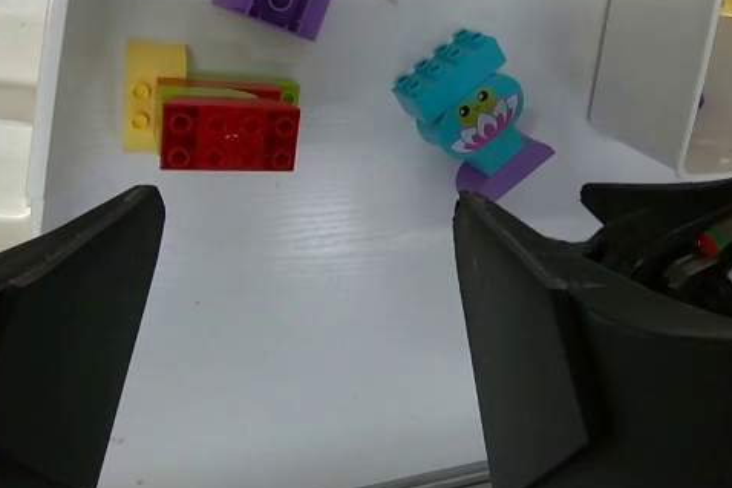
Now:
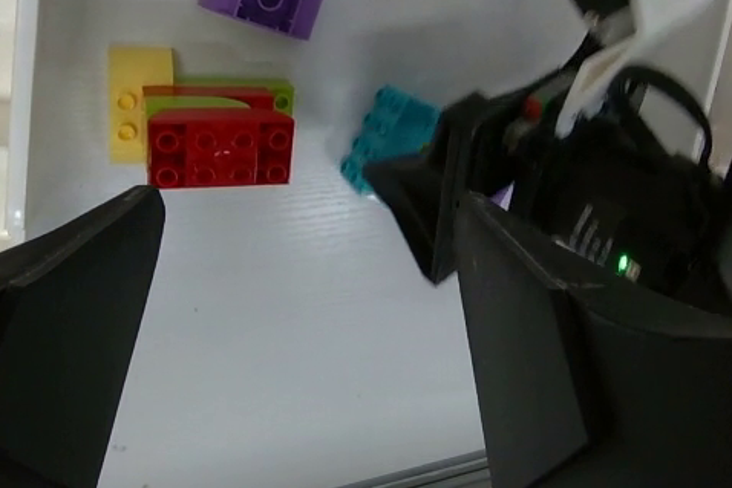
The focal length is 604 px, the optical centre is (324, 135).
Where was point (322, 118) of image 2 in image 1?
[327, 116]
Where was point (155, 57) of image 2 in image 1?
[170, 52]
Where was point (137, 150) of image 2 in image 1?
[148, 139]
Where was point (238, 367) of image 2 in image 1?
[236, 362]
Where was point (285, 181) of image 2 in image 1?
[290, 168]
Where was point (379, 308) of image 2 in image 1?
[375, 308]
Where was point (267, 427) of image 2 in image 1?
[262, 425]
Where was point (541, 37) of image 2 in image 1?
[536, 49]
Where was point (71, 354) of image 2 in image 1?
on the gripper
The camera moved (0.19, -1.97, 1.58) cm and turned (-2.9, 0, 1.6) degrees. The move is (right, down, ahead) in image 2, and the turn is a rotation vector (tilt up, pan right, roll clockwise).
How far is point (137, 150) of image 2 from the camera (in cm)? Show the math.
Same point in image 1: (148, 139)
Lens distortion: small
Without the rotation = (148, 139) rotated by (2.9, 0, -1.6) degrees = (148, 113)
Shift in y = 113 - 150 = -37 px
Pixels from centre = 113 - 135 = -22 px
Depth = (focal length × move down - pixels from centre × move ahead) / shift = (604 × (-1.97) - (-22) × 1.58) / (-37) = (-1189.88 - (-34.76)) / (-37) = -1155.12 / (-37) = 31.2 cm
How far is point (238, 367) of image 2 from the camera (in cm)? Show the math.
Same point in image 1: (236, 362)
Lens distortion: small
Without the rotation = (236, 362) rotated by (2.9, 0, -1.6) degrees = (243, 330)
Shift in y = 330 - 367 = -37 px
Pixels from centre = 330 - 135 = 195 px
Depth = (focal length × move down - pixels from centre × move ahead) / shift = (604 × (-1.97) - 195 × 1.58) / (-37) = (-1189.88 - 308.1) / (-37) = -1497.98 / (-37) = 40.5 cm
